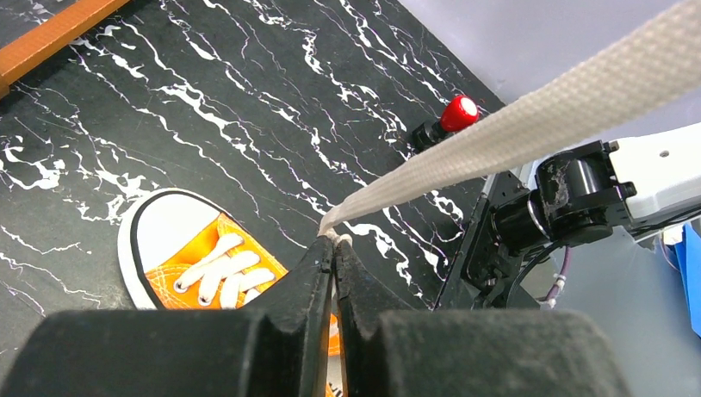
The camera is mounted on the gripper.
Input: Which is at less depth: the spot at (71,238) or the spot at (307,63)? Reply in plain English.
Output: Between the spot at (71,238) and the spot at (307,63), the one closer to the camera is the spot at (71,238).
Input: How far from the camera would you say the spot at (11,136) is? Reply in plain English.
Output: The distance from the camera to the spot at (11,136) is 252 millimeters.
Input: From the camera's point of view, which is nearer: the spot at (24,315) or the spot at (232,167)? Reply in plain English.
Output: Of the spot at (24,315) and the spot at (232,167), the camera is closer to the spot at (24,315).
